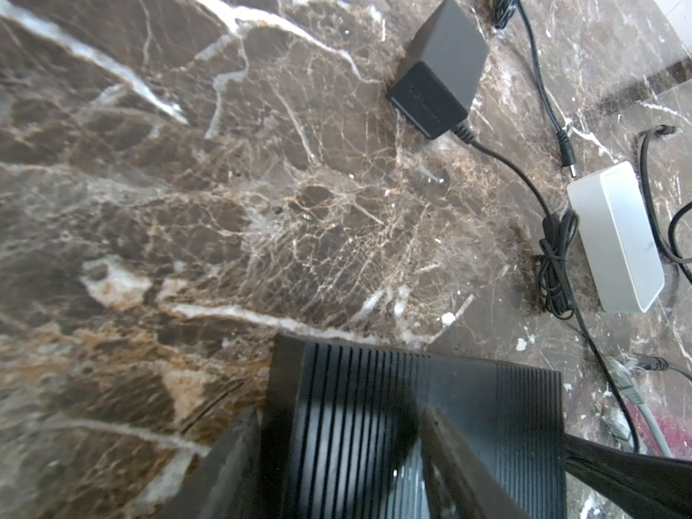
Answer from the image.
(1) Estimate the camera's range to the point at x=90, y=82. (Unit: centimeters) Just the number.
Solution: 8.7
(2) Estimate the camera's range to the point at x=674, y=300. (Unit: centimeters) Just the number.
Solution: 32.6
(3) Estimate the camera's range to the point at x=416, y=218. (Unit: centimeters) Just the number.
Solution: 14.8
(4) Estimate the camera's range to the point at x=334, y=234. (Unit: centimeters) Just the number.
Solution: 12.3
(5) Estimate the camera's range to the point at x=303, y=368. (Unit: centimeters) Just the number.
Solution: 8.2
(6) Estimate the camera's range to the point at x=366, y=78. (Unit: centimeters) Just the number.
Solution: 14.4
